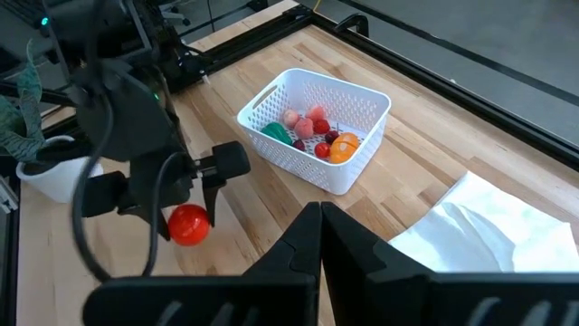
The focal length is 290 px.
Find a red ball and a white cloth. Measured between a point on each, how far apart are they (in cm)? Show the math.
Red ball: at (190, 217), depth: about 35.5 cm
White cloth: at (481, 234), depth: about 32.5 cm
Offset in the image plane: about 33.5 cm
Depth offset = 35.5 - 32.5 = 3.0 cm
Straight-line distance = sqrt(offset in the image plane^2 + depth offset^2) = sqrt(33.5^2 + 3.0^2) = 33.6 cm
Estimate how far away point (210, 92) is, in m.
0.64
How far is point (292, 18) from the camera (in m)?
0.77
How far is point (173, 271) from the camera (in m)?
0.40
